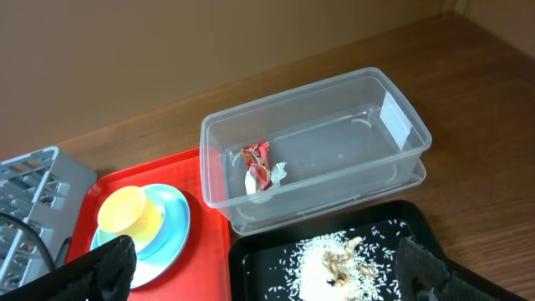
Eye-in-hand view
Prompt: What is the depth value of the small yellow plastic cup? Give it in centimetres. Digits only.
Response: 39.9

